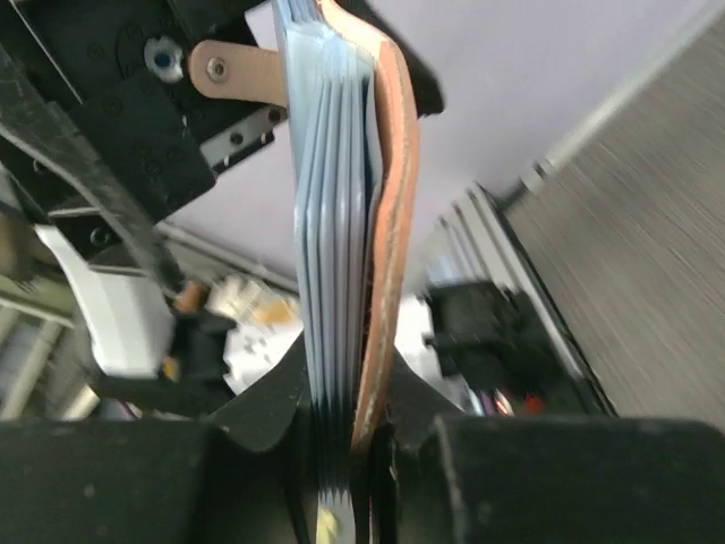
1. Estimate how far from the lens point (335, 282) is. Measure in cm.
The camera is 7.1 cm from point (335, 282).
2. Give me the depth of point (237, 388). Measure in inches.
Around 17.4 in.
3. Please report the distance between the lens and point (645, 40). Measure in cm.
60.1 cm or so.
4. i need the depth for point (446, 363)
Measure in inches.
Close to 17.0 in.
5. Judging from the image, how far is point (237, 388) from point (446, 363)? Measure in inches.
Looks like 7.5 in.
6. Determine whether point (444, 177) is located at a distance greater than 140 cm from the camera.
No.
